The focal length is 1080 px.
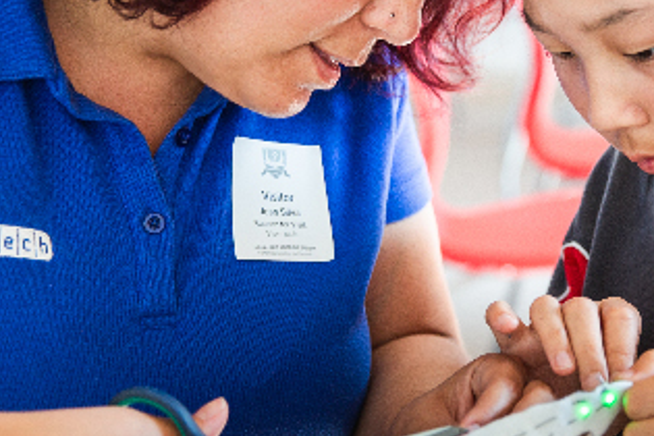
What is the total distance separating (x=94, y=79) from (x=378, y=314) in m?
0.44

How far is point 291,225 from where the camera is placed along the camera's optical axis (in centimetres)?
112

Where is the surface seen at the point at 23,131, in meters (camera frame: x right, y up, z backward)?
(-0.27, 0.08, -0.99)

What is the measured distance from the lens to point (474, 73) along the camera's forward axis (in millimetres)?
1309

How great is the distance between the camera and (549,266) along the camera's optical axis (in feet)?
7.95

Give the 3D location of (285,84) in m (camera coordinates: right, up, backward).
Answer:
(-0.04, 0.13, -1.01)

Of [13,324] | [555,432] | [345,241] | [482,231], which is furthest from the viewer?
[482,231]

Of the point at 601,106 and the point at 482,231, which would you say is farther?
the point at 482,231

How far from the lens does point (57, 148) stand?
1.01 meters

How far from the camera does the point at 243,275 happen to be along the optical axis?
3.55 feet

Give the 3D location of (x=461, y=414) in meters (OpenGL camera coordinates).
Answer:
(0.13, -0.18, -1.02)

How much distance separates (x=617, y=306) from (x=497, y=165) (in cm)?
389

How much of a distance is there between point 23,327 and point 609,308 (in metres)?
0.52

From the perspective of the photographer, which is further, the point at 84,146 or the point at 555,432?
the point at 84,146

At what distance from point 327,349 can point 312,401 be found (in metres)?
0.06

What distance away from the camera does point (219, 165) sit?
3.62 feet

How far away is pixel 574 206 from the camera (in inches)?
103

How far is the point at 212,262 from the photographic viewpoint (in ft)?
3.49

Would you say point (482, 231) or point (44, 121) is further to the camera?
point (482, 231)

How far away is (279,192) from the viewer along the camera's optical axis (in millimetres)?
1123

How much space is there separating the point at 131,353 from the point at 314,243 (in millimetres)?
222

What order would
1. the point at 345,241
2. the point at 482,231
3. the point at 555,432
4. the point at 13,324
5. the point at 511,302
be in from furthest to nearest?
the point at 511,302
the point at 482,231
the point at 345,241
the point at 13,324
the point at 555,432

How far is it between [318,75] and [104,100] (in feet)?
0.71
